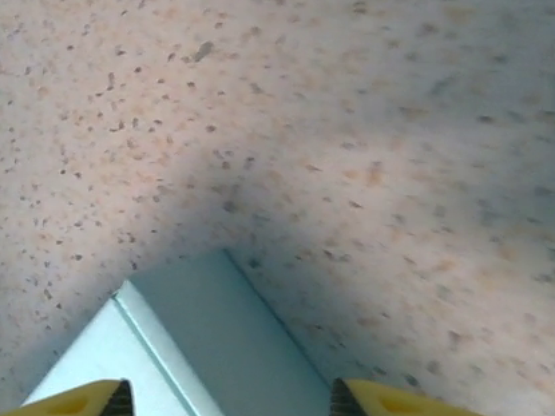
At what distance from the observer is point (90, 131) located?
6.88 inches

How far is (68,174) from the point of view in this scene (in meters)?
0.184

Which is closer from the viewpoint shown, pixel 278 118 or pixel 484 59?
pixel 484 59

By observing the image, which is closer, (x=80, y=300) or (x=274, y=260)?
(x=274, y=260)

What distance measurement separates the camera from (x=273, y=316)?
148mm

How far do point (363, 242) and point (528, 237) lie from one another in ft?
0.119

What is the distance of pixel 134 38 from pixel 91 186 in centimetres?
5.4

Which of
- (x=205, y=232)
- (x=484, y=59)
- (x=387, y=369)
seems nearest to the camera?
(x=484, y=59)

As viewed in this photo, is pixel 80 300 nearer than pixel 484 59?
No

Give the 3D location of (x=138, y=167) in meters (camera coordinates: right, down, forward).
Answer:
(-0.045, -0.013, 0.166)

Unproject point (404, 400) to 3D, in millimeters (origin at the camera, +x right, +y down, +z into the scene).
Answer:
(19, 29, 81)

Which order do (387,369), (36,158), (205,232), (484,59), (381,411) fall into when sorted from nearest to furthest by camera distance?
1. (381,411)
2. (484,59)
3. (387,369)
4. (205,232)
5. (36,158)

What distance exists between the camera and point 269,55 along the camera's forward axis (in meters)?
0.136

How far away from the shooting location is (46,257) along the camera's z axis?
7.83 inches

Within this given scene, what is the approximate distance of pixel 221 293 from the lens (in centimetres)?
14.0

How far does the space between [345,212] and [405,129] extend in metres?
0.025

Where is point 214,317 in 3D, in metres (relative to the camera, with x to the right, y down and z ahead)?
(-0.016, 0.028, 0.131)

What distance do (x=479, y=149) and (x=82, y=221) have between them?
0.439ft

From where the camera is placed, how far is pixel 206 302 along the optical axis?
0.133m

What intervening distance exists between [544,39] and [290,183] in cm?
6.4

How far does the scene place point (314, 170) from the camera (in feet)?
0.444

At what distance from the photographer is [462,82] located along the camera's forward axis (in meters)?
0.115

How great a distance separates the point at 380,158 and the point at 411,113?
12mm
